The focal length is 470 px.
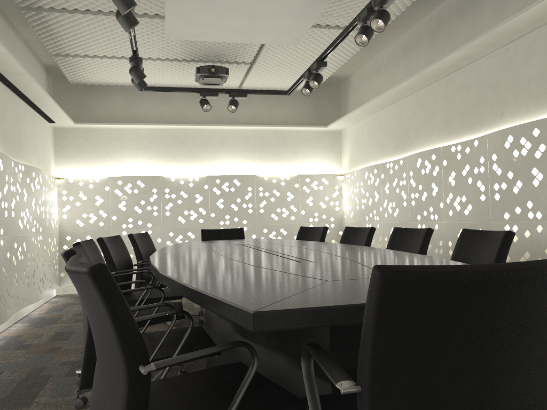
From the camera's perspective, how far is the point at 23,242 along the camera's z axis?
4.16 meters

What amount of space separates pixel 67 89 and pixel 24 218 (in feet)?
7.31

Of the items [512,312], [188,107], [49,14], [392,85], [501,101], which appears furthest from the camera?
[188,107]

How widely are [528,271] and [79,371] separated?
7.65 feet

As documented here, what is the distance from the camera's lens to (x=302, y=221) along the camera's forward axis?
6.27 meters

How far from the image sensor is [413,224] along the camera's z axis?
460cm

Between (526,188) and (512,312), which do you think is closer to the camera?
(512,312)

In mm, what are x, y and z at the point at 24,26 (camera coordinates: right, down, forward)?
(-2287, -1640, 4348)

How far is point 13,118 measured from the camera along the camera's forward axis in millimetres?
4220

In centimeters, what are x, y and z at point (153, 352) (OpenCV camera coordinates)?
(-40, 48, 155)

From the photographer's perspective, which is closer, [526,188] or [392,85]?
[526,188]

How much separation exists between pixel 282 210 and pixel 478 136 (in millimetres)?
3149

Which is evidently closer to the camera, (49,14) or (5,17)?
(49,14)

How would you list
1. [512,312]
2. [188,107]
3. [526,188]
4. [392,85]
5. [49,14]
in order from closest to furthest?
[512,312] < [526,188] < [49,14] < [392,85] < [188,107]

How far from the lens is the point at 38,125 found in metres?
5.07

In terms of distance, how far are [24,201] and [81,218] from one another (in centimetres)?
138

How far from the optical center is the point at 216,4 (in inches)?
114

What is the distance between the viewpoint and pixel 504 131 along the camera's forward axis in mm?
3301

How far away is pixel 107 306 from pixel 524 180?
302 centimetres

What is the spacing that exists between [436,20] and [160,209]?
12.2ft

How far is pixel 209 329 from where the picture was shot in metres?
2.43

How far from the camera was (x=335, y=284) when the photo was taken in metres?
1.24

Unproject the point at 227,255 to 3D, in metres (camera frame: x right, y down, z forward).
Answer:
(-0.23, 0.25, 2.38)
